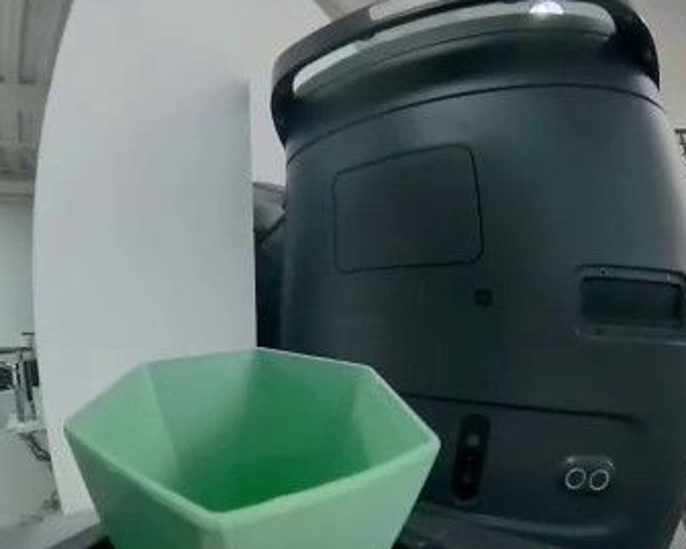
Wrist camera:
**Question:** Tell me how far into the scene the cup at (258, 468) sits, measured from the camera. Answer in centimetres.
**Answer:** About 8.4 centimetres.

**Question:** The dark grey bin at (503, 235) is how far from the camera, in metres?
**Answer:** Depth: 0.294 metres.

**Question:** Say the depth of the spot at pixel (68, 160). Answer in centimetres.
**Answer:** 20.9 centimetres.

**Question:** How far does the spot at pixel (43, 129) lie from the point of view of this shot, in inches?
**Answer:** The depth is 7.6 inches.

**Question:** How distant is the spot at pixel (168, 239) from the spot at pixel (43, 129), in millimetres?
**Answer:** Approximately 160 millimetres.

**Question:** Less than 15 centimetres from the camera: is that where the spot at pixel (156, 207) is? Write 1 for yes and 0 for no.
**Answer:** 0

